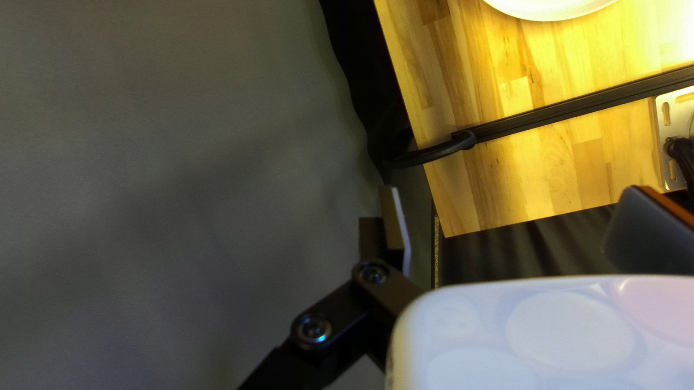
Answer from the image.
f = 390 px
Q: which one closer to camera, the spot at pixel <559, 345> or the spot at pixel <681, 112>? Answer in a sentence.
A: That would be the spot at pixel <559, 345>.
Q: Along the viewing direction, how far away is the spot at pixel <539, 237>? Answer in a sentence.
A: The depth is 0.546m.
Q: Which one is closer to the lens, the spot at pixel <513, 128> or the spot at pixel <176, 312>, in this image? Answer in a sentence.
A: Pretty sure it's the spot at pixel <176, 312>.
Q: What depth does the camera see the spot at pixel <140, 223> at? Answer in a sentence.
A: I'd say 0.260m.
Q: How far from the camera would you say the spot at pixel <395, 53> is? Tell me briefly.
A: About 0.503m from the camera.
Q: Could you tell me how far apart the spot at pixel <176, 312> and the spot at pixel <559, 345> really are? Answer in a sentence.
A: I get 0.259m.
